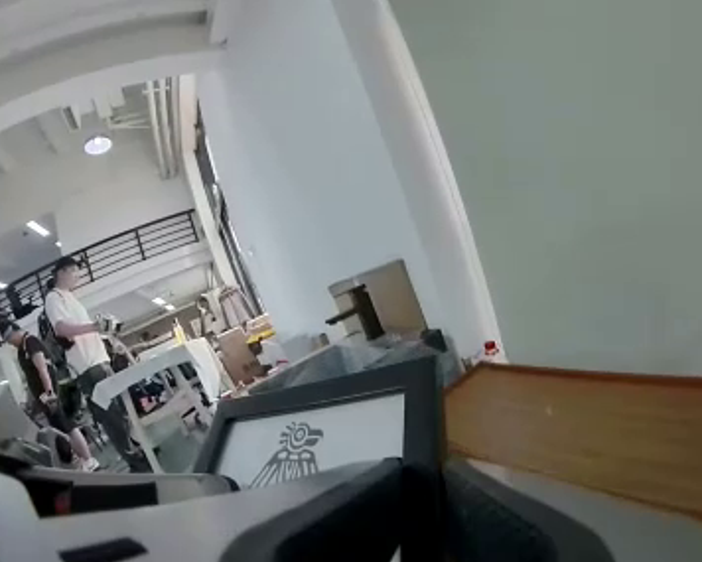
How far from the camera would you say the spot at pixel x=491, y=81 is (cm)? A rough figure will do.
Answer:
~62 centimetres
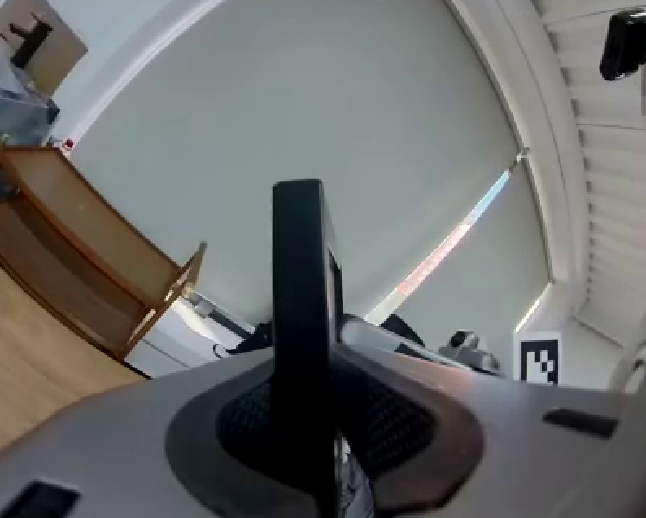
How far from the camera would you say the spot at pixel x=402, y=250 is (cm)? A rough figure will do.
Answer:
~139 centimetres
